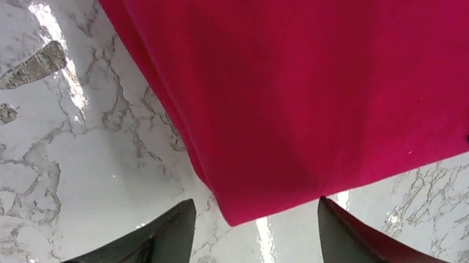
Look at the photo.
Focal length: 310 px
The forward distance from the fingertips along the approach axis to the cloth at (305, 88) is 24 mm.
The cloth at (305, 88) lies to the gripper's right.
